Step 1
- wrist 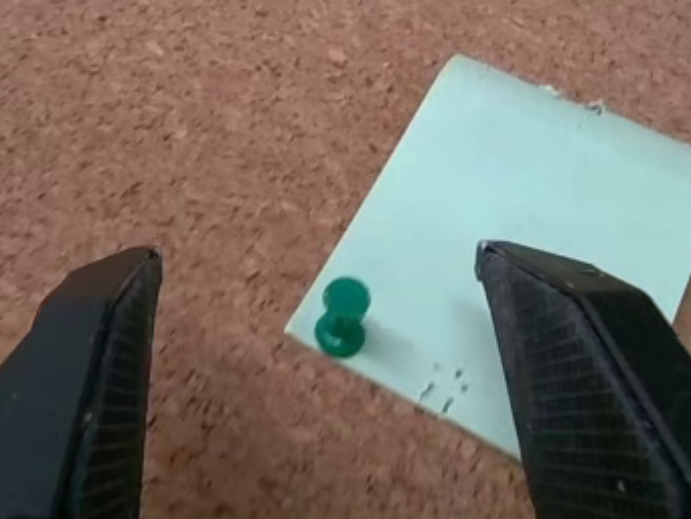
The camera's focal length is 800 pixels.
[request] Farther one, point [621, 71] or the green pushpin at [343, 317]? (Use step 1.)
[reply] Point [621, 71], by depth.
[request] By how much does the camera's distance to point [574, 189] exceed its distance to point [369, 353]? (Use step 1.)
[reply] 0.023 meters, approximately.
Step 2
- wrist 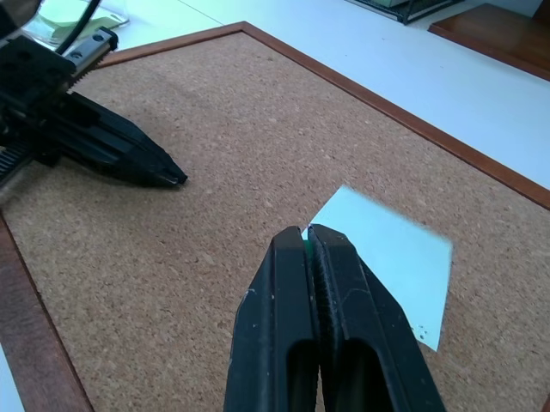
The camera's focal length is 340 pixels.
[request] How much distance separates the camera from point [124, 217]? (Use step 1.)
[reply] The camera is 0.128 meters from point [124, 217].
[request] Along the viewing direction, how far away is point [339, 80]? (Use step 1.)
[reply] Depth: 0.152 meters.
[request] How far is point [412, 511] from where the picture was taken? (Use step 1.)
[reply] It's roughly 0.110 meters from the lens.
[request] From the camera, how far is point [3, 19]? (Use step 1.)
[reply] Roughly 0.149 meters.
